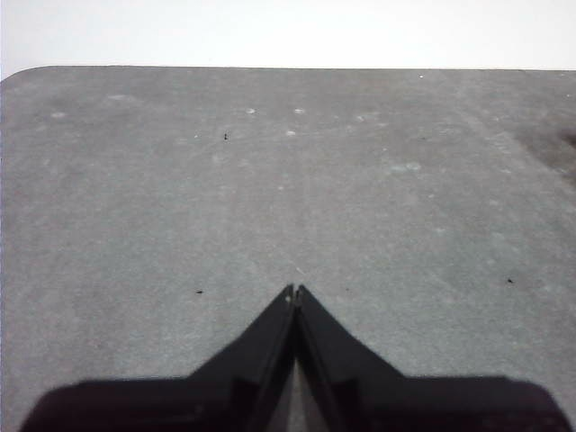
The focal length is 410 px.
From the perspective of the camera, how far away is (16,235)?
32.0 centimetres

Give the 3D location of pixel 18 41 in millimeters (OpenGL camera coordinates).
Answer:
(-446, 282, -658)

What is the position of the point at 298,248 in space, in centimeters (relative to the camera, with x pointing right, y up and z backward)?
(0.3, -2.5, -31.5)

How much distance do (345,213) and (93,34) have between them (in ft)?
1.832

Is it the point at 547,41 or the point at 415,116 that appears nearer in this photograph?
the point at 415,116

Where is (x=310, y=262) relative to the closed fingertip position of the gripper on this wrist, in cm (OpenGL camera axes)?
(1.2, -0.7, -17.0)

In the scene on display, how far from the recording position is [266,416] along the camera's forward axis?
83mm

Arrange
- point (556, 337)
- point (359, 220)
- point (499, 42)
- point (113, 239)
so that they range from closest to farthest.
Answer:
point (556, 337), point (113, 239), point (359, 220), point (499, 42)

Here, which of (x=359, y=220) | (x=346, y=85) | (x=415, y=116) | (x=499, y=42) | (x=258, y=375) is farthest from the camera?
(x=499, y=42)

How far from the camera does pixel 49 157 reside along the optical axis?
1.389ft

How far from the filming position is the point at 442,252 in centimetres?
31.4

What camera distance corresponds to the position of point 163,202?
362 mm

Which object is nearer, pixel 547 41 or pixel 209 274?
pixel 209 274

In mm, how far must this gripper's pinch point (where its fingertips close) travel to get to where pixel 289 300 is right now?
15

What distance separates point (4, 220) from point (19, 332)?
0.431 feet

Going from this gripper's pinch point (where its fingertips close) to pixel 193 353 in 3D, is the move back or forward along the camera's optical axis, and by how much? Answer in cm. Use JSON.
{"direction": "forward", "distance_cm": 10.4}

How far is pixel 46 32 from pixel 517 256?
736 mm

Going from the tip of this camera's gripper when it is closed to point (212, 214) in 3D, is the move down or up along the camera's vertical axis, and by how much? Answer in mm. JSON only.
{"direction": "up", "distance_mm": 29}

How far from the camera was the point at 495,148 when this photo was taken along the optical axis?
466 mm

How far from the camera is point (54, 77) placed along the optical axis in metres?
0.627

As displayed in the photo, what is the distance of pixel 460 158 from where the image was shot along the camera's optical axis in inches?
17.38

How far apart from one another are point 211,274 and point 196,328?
48 mm

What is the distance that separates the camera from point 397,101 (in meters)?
0.580

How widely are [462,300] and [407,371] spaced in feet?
0.241

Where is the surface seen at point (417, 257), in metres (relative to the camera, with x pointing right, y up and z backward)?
(0.092, -0.031, -0.309)

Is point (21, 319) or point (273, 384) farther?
point (21, 319)

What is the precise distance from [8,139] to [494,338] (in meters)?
0.510
